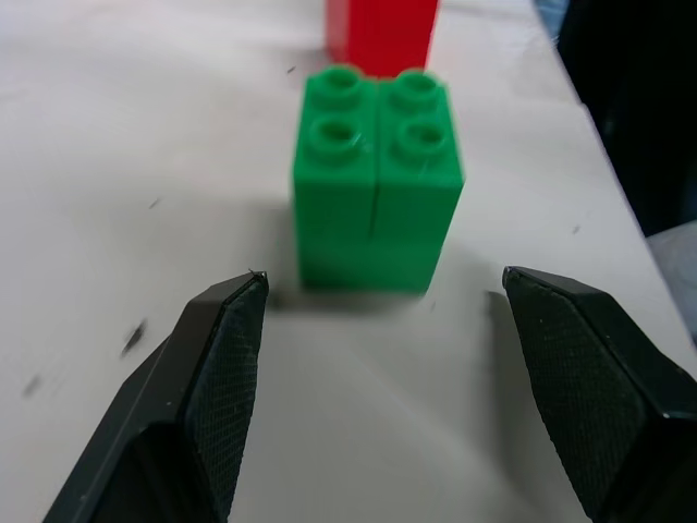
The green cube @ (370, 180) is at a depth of 7.7 cm.
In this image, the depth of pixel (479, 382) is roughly 8.9 cm.
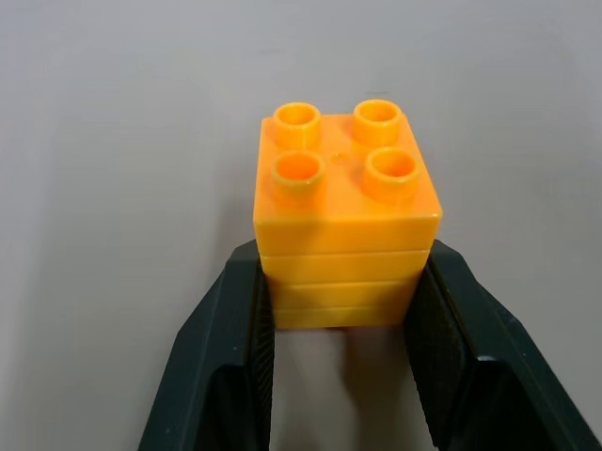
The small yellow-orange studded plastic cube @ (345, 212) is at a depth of 6.5 cm.
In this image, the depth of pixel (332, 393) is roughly 8.4 cm.
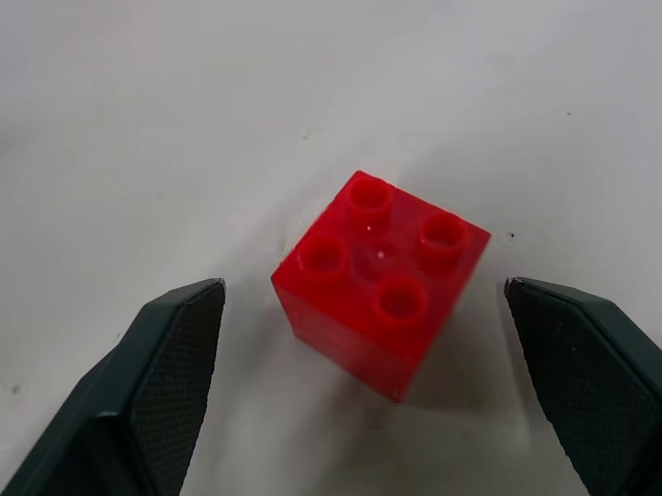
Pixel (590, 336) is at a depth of 6.8 cm.
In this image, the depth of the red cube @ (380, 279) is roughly 7.8 cm.
